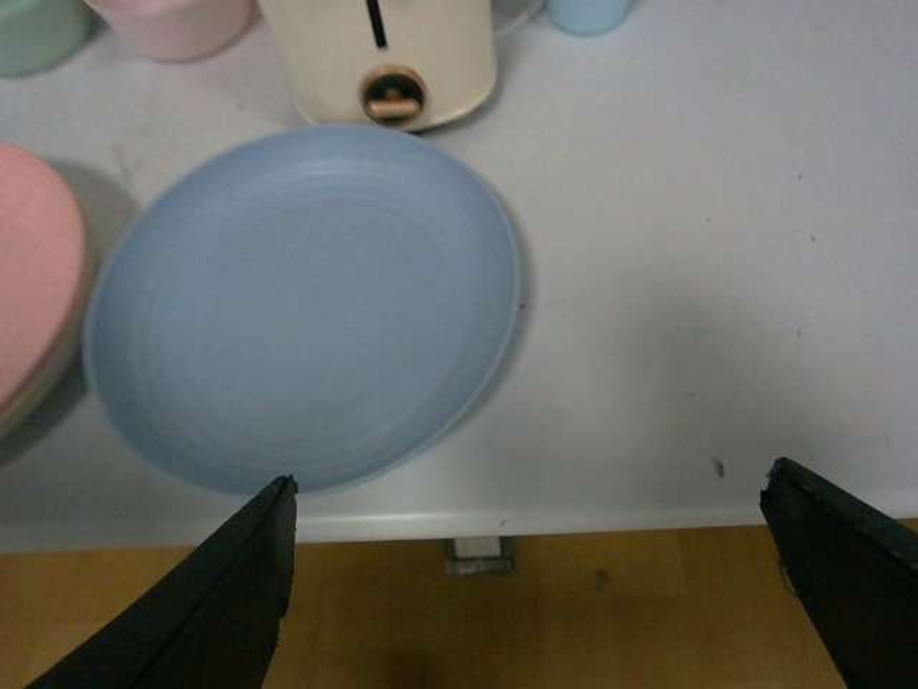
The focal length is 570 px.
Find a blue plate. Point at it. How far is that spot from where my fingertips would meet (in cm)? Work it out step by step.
Where the fingertips would meet: at (504, 479), depth ≈ 10.0 cm
Blue plate: at (303, 302), depth ≈ 32.5 cm
Forward = object depth - fingertip depth = 32.5 - 10.0 = 22.5 cm
Right of the fingertips ≈ -9.7 cm
Down from the fingertips ≈ -5.1 cm
Straight-line distance = √(forward² + right² + down²) = √(22.5² + (-9.7)² + (-5.1)²) = 25.0 cm
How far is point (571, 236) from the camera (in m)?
0.339
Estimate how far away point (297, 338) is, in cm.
31.4
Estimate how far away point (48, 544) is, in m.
0.271
